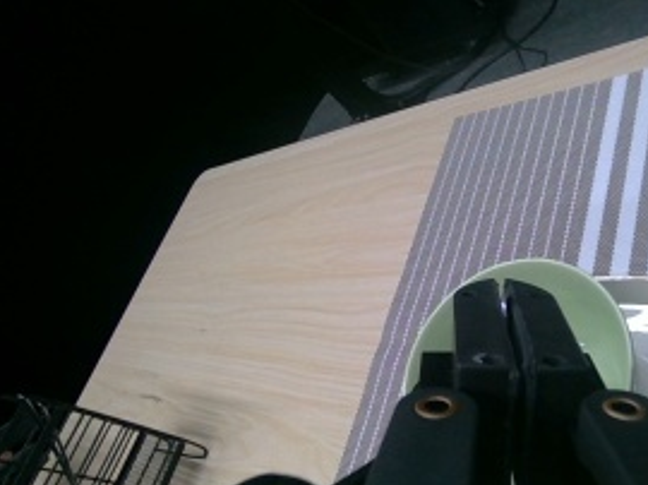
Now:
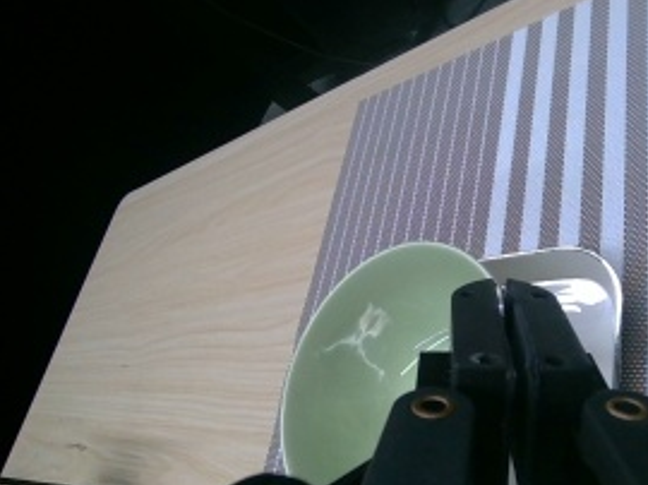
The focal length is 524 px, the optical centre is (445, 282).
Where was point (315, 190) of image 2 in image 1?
[407, 194]
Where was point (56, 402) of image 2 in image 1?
[128, 355]
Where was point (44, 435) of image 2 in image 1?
[115, 384]
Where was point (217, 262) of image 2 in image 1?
[302, 247]
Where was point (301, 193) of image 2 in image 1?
[392, 194]
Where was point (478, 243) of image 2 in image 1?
[570, 263]
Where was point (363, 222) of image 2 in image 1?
[456, 229]
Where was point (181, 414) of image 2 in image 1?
[263, 380]
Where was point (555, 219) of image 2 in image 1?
[645, 251]
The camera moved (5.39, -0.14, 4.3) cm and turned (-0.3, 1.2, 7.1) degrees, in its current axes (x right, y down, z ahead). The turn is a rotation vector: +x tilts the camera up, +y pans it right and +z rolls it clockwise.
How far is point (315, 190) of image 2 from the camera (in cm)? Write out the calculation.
Match in image 1: (407, 194)
Lens distortion: small
Without the rotation = (407, 194) rotated by (0.3, -1.2, -7.1) degrees = (385, 197)
Parallax in x = 385 - 315 = 70 px
Pixels from centre = 385 - 445 = -60 px
Depth = (focal length * move right - pixels from centre * move ahead) / parallax = (524 * 5.39 - (-60) * 4.3) / 70 = (2824.36 - (-258)) / 70 = 3082.36 / 70 = 44.0 cm
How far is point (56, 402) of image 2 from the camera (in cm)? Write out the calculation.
Match in image 1: (128, 355)
Lens distortion: small
Without the rotation = (128, 355) rotated by (0.3, -1.2, -7.1) degrees = (125, 393)
Parallax in x = 125 - 56 = 69 px
Pixels from centre = 125 - 445 = -320 px
Depth = (focal length * move right - pixels from centre * move ahead) / parallax = (524 * 5.39 - (-320) * 4.3) / 69 = (2824.36 - (-1376)) / 69 = 4200.36 / 69 = 60.9 cm
